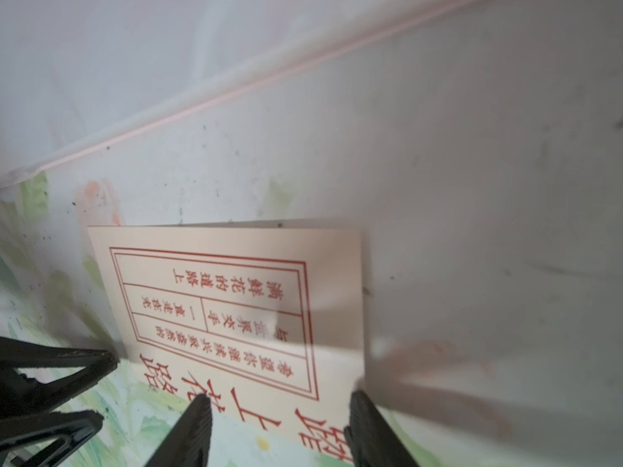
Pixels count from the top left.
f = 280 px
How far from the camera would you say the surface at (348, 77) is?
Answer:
75 millimetres
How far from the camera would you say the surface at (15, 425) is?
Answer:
114 millimetres
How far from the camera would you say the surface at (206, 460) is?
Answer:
87 millimetres
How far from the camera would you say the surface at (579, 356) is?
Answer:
75 millimetres
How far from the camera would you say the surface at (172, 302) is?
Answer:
130 millimetres
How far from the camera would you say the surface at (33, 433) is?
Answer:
116 millimetres
